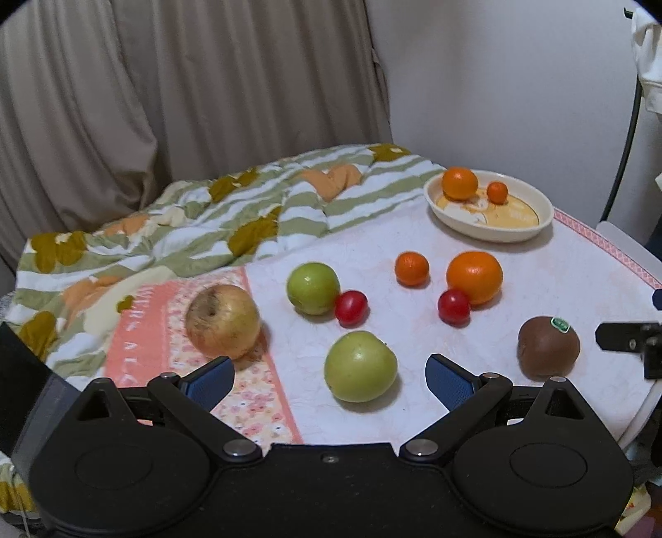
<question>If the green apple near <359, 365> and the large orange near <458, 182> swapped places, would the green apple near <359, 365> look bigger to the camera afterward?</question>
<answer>No.</answer>
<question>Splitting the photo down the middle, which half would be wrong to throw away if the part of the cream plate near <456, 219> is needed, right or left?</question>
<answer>Right.</answer>
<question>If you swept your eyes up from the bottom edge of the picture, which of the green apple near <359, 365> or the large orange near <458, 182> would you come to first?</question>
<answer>The green apple.</answer>
